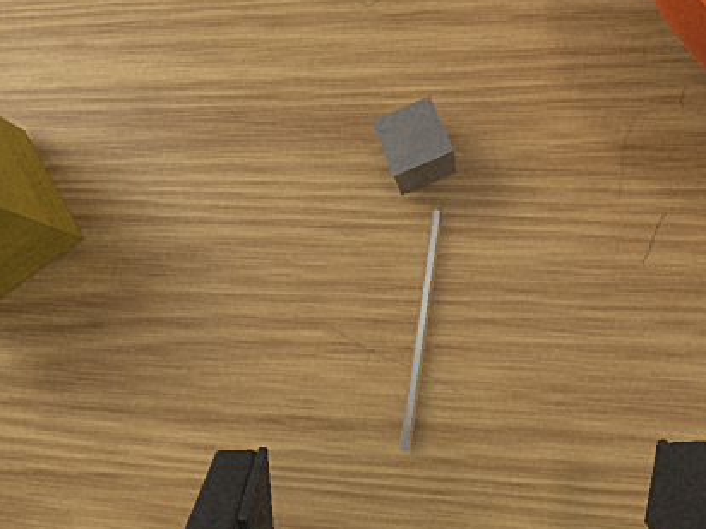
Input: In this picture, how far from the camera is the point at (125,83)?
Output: 0.234 m
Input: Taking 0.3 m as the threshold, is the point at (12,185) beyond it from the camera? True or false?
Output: false
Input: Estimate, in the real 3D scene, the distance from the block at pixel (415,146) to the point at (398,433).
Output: 0.091 m
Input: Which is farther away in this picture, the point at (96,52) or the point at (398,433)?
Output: the point at (96,52)
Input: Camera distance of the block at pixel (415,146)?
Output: 0.185 m
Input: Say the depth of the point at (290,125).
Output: 0.217 m
